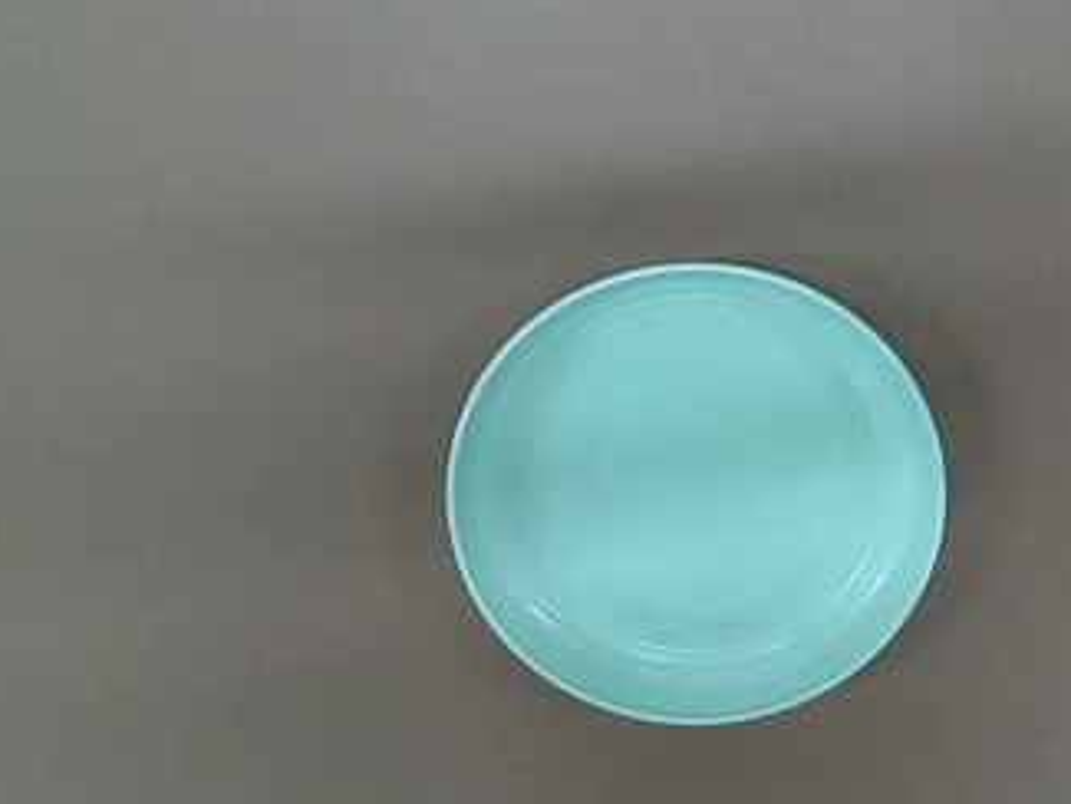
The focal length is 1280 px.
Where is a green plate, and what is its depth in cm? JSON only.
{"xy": [693, 466], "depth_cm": 52.2}
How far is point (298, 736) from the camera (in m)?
0.561
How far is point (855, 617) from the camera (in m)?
0.532
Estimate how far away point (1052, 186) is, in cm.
49.9
